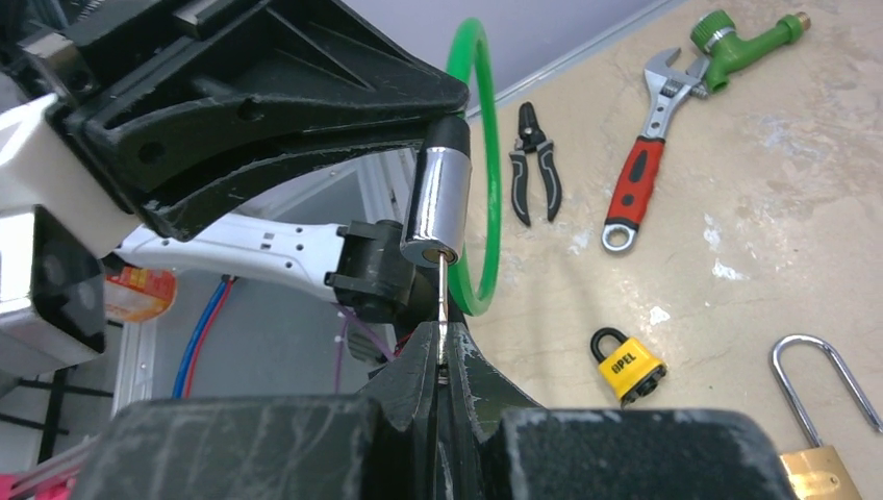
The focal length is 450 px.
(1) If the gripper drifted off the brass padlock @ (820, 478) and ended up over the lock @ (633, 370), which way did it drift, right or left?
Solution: Left.
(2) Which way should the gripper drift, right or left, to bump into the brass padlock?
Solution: Right.
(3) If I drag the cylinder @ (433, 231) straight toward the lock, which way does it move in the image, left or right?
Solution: Right.
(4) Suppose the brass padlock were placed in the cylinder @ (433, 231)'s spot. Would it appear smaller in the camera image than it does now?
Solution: No.
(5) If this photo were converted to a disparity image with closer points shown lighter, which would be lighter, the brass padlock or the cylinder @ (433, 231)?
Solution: The cylinder.
